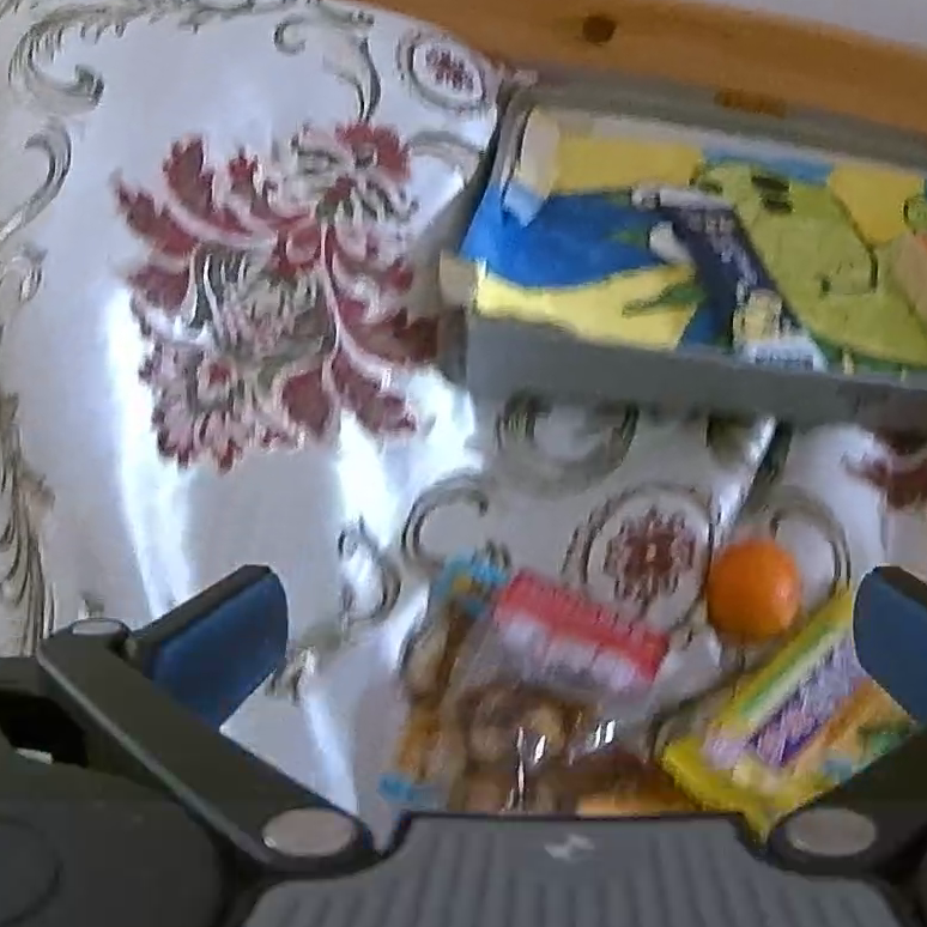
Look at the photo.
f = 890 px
Query: If the camera pans left, does the floral cloth located at (x=55, y=319) leave the frame later or earlier than whatever is at the centre right now?
Result: Later.
Query: In a 1x2 grid whose cells are indexed by decreasing x, which cell contains the floral cloth located at (x=55, y=319), column 1 or column 0?
Result: Column 1.
